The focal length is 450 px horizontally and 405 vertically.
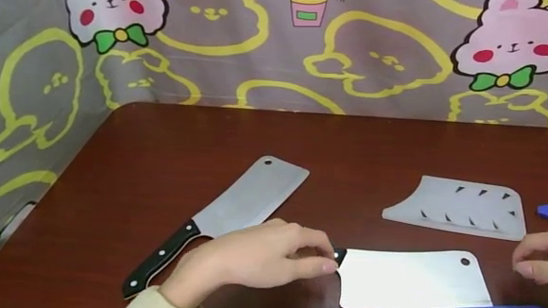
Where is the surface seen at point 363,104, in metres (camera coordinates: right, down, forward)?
(0.156, -0.096, 0.762)

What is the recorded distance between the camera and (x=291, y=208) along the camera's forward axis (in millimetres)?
645

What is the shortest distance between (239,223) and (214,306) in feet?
0.397

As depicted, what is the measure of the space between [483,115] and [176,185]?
20.11 inches

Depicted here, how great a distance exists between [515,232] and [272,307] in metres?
0.334

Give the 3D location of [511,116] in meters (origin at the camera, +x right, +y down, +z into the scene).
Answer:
(0.402, -0.070, 0.706)

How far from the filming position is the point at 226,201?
25.88 inches

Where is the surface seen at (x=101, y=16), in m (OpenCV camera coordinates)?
(-0.273, -0.245, 0.738)

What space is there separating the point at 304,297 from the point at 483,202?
0.291 metres

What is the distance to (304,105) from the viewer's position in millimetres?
796

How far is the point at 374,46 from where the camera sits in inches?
26.09

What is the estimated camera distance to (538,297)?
507 millimetres

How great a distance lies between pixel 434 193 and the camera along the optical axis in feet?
2.068

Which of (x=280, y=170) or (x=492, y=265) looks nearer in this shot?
(x=492, y=265)

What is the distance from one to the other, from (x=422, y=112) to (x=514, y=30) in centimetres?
21.4

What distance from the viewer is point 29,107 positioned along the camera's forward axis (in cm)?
60.1

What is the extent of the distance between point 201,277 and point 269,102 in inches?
18.25

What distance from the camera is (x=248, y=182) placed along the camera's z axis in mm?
680

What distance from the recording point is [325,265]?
45.9 centimetres
